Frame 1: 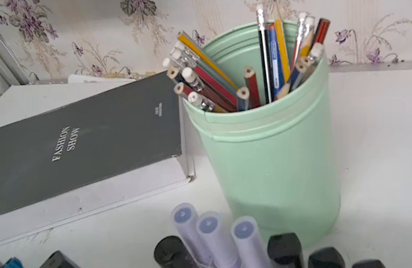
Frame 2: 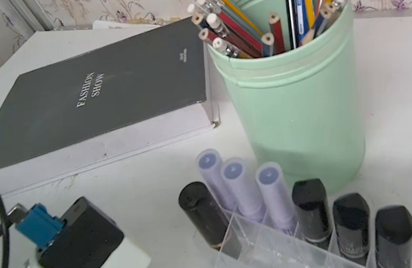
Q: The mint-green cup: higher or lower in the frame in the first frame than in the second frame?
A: Lower
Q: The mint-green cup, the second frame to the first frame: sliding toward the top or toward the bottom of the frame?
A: Toward the bottom
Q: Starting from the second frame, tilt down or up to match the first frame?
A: Up
